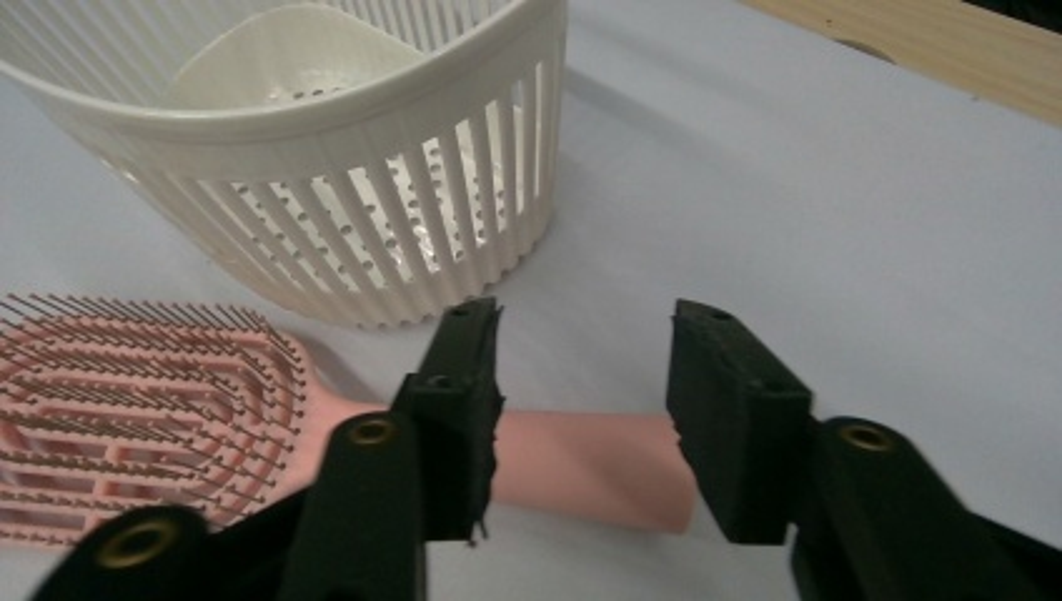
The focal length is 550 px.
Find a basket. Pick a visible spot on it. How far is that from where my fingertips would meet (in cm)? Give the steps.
Where the fingertips would meet: at (573, 332), depth ≈ 11.2 cm
Basket: at (329, 131), depth ≈ 10.2 cm
Ahead = object depth − fingertip depth = 10.2 − 11.2 = -1.0 cm
Right of the fingertips ≈ -4.7 cm
Down from the fingertips ≈ -3.8 cm
Distance = √(ahead² + right² + down²) = √((-1.0)² + (-4.7)² + (-3.8)²) = 6.1 cm
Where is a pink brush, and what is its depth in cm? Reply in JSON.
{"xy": [166, 406], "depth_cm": 16.5}
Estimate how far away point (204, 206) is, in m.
0.122
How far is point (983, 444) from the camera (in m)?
0.160
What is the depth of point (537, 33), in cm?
11.5
